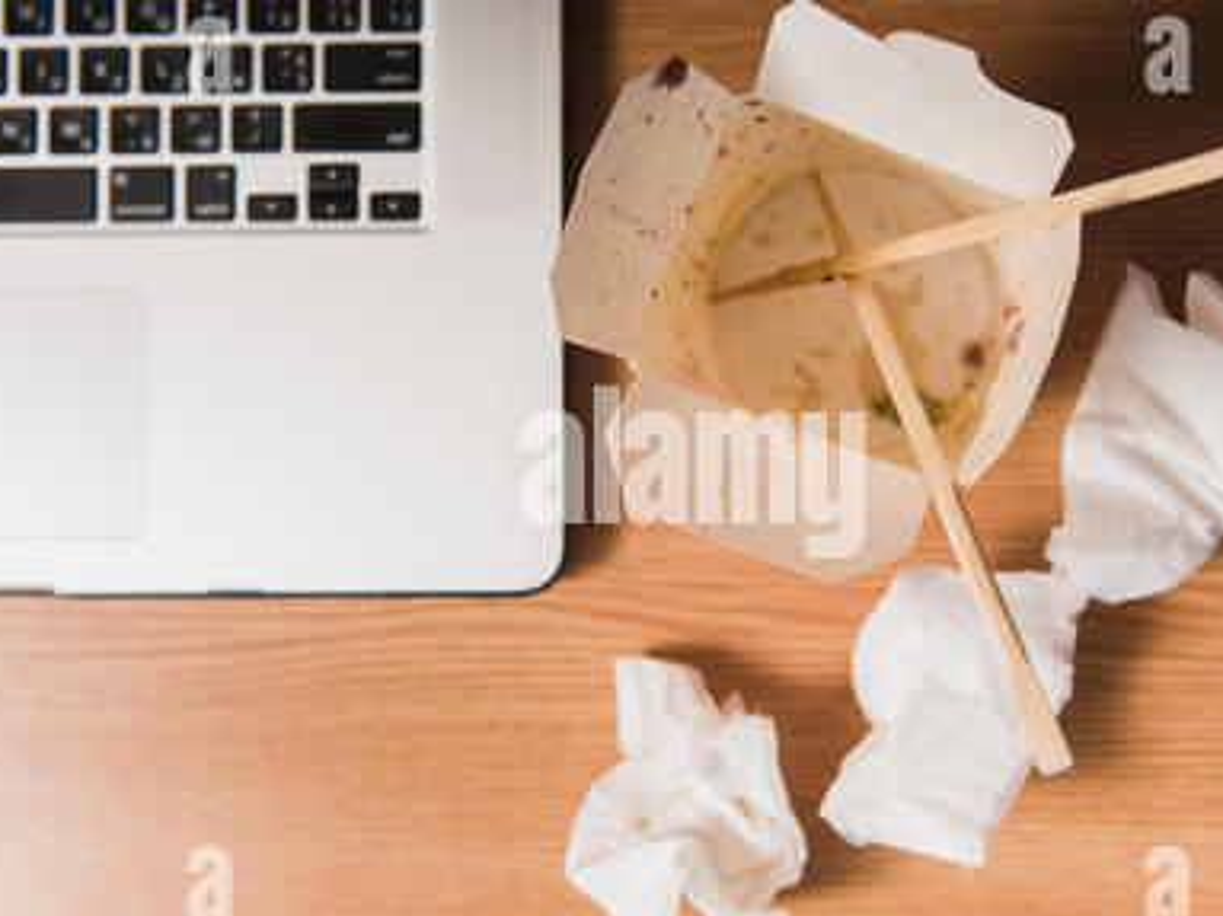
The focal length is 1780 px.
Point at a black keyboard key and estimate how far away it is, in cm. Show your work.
Position in the image: (359, 129)
Edges: (298, 129), (419, 126)
Apparent size = √((419 - 298)² + (129 - 126)²) = 121 px
Real size ≈ 4.0 cm
Depth = focal length · real size / apparent size = 1780 · 4.0 / 121 = 58.8 cm
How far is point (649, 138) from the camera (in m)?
0.569
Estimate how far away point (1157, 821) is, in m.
0.638
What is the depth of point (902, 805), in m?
0.617
